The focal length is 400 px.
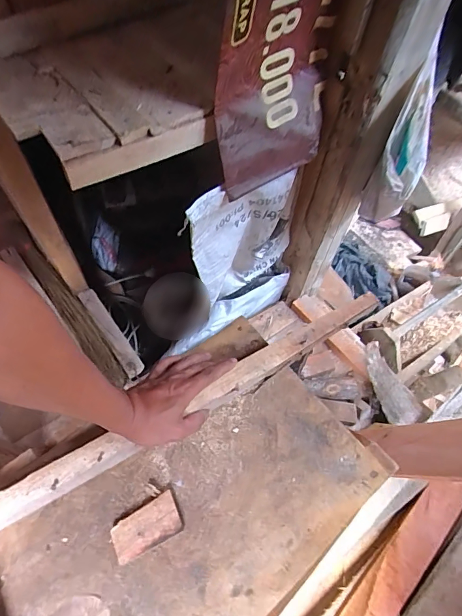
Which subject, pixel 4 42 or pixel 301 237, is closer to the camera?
pixel 4 42

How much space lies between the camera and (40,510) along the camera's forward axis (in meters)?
0.463

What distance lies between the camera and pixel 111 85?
70.6cm

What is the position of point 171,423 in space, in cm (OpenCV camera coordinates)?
(-6.7, 13.0, 44.6)

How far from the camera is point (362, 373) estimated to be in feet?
3.783

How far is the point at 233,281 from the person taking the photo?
1.145m

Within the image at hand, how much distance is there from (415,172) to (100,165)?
0.518m

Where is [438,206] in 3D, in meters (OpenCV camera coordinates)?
(0.915, -0.447, 1.739)

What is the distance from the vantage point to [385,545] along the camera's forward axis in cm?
88.6

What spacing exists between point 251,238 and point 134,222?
2.094 feet

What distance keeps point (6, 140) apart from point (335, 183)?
731 mm

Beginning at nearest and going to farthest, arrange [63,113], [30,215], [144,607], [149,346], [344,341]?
[144,607] → [63,113] → [30,215] → [344,341] → [149,346]

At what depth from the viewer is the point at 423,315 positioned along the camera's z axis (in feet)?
4.380

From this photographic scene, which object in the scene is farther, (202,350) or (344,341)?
(344,341)

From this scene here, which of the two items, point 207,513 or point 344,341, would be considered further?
point 344,341

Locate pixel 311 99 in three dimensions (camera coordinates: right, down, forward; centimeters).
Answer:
(14.8, -38.2, 72.5)

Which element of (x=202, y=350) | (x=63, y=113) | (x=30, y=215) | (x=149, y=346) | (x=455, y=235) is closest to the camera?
(x=202, y=350)

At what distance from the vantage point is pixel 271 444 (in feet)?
1.656

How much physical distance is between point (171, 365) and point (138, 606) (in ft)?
0.852

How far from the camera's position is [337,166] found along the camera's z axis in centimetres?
82.2

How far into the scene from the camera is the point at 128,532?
1.444 ft

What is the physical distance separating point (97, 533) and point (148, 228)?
1.173 meters

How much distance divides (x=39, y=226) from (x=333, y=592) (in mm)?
1135
